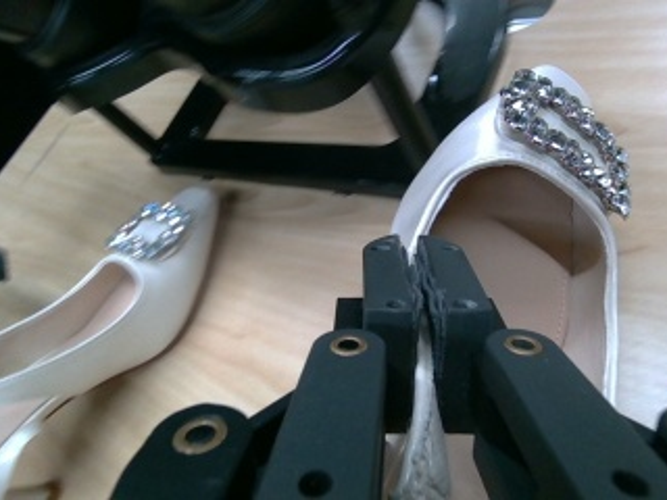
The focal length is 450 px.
Prompt: Tell me the distance from the camera to the point at (470, 65). [mm] Number only.
Response: 265

Prompt: Estimate the camera's range to the white heeled shoe at (545, 251). [mm] Number only.
Response: 171

Prompt: From the camera's point of view, is the point at (9, 188) more than 800 millimetres away?
Response: No

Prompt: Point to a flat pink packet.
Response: No flat pink packet in view

